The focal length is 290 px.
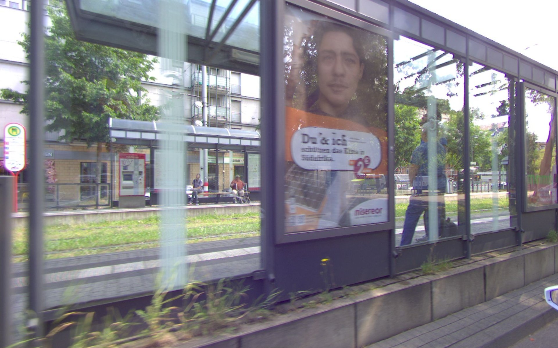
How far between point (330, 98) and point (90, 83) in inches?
67.3

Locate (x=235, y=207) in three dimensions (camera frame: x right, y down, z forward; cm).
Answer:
(-174, 116, 1103)

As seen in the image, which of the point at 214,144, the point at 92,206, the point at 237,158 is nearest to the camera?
the point at 92,206

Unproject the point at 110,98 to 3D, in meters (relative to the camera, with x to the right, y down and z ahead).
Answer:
(-10.01, -4.40, 16.81)

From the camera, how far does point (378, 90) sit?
2.76m

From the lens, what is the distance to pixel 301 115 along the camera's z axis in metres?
2.31

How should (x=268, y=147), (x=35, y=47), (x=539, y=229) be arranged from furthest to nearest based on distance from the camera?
1. (x=539, y=229)
2. (x=268, y=147)
3. (x=35, y=47)

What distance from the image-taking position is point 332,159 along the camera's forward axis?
250 centimetres

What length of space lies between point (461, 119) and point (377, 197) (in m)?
1.69

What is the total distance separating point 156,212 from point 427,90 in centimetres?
890

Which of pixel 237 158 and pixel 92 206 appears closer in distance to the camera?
pixel 92 206

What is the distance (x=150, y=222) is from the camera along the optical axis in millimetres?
8581

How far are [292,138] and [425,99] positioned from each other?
6.05ft

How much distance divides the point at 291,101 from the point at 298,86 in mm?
123

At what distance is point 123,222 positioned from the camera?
8700 millimetres

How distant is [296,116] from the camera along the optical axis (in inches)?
90.9

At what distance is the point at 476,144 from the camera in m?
40.0

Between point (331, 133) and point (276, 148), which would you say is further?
point (331, 133)

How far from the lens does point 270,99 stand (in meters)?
2.13

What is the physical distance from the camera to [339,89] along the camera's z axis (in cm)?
249

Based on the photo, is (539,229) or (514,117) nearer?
(514,117)

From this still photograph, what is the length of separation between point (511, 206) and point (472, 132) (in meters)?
41.6

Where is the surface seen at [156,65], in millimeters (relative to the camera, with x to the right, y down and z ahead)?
(-785, -669, 1802)
